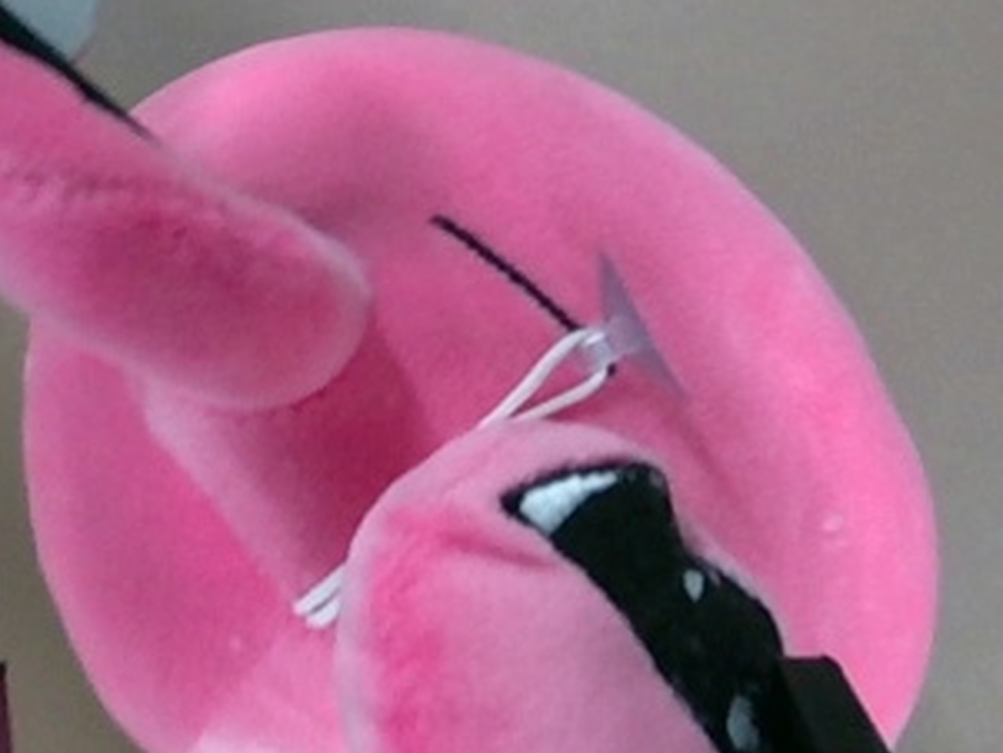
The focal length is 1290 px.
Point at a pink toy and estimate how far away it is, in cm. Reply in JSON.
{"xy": [398, 611], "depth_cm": 14.2}
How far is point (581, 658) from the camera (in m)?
0.141
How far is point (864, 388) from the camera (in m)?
0.198
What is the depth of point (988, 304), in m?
0.531
